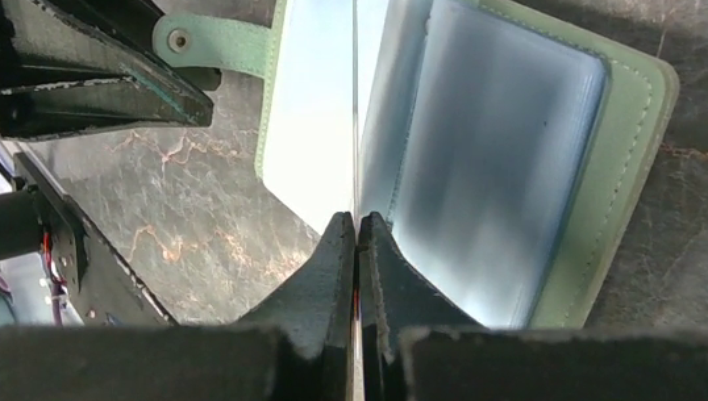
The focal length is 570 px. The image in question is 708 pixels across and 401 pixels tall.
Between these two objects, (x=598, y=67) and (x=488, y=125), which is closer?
(x=598, y=67)

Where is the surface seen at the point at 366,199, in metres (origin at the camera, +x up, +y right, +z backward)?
(0.001, 0.004, -0.192)

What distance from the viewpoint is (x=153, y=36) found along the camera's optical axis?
226 millimetres

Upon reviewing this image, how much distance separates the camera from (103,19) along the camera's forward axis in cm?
20.3

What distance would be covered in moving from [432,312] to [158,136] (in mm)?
290

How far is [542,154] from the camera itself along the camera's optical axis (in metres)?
0.137

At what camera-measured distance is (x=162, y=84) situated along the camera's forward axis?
0.726ft

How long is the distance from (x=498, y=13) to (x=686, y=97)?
1.92 inches

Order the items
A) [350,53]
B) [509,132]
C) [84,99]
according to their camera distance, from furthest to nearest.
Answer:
[84,99], [350,53], [509,132]

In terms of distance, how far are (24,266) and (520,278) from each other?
738 mm

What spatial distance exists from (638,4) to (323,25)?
0.329 feet

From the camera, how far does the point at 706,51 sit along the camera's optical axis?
4.60 inches

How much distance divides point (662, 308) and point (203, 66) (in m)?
0.198

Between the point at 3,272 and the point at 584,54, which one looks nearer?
the point at 584,54

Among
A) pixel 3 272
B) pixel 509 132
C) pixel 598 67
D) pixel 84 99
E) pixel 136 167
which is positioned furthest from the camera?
pixel 3 272

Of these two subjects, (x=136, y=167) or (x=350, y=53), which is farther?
(x=136, y=167)

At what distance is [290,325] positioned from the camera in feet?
0.257

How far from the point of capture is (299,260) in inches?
9.93

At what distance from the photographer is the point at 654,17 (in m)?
0.123

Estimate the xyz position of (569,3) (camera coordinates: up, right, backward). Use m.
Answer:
(0.049, 0.053, -0.136)

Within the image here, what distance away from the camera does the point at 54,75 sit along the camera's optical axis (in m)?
0.210

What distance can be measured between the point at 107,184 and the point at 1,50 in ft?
0.791

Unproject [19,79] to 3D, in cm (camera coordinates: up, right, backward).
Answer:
(4.5, -12.3, -20.7)
